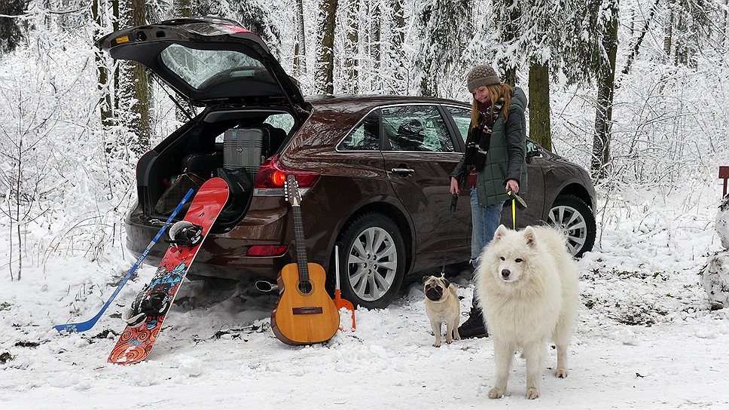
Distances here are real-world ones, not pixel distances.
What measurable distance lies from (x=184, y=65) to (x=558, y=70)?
5.30 metres

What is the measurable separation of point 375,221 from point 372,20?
20.5 m

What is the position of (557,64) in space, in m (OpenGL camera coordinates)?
(2.65, 1.93, -8.12)

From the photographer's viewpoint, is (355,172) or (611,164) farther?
(611,164)

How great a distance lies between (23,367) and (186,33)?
98.3 inches

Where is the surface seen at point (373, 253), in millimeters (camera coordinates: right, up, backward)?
(73, -411, -5000)

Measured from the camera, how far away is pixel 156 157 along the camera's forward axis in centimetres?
538

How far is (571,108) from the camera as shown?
15117mm

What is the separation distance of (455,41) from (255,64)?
5.51 metres

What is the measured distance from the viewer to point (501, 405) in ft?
10.8

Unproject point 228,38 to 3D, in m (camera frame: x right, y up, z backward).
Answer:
(-0.96, 1.17, -4.16)

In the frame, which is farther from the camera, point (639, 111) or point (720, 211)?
point (639, 111)

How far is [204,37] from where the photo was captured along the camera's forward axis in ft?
13.5

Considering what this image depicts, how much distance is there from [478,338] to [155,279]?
2531mm

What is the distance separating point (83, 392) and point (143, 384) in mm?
333

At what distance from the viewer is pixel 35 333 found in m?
4.61

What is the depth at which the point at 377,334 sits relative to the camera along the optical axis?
15.0ft

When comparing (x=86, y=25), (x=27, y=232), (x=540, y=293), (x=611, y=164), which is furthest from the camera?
(x=86, y=25)

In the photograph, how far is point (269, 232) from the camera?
171 inches

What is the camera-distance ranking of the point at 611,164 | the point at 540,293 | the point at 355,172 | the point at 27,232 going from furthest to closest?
the point at 611,164 → the point at 27,232 → the point at 355,172 → the point at 540,293

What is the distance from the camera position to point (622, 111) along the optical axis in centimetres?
1285

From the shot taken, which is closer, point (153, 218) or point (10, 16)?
point (153, 218)

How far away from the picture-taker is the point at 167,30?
4.20 m
